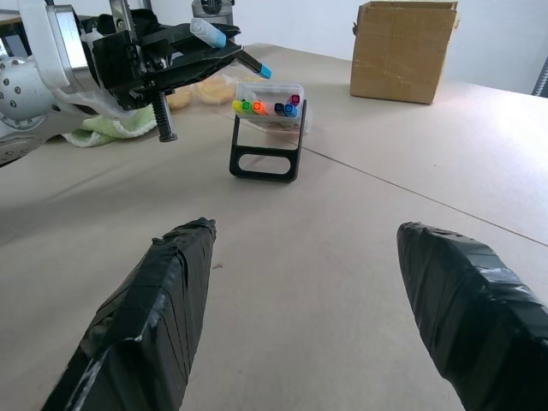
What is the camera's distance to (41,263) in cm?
27.9

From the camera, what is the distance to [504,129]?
0.445 metres

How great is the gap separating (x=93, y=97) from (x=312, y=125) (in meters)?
0.299

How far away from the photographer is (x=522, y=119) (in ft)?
1.541

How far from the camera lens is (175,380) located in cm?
6.7

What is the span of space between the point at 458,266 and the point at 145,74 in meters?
0.246

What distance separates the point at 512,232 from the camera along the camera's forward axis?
0.290 m

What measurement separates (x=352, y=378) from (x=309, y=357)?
1.07 inches

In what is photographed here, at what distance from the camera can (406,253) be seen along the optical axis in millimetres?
96

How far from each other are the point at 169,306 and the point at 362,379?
170mm

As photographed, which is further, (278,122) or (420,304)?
(278,122)

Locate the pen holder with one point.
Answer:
[267,128]

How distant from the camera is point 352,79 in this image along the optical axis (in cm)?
54.2

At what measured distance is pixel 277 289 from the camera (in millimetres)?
249

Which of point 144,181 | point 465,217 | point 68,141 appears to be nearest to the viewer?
point 465,217

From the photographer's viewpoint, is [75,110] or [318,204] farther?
[318,204]

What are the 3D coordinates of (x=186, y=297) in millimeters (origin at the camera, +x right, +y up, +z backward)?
(-19, -20, -73)

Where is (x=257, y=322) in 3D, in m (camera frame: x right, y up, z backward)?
(-0.010, -0.080, -0.227)
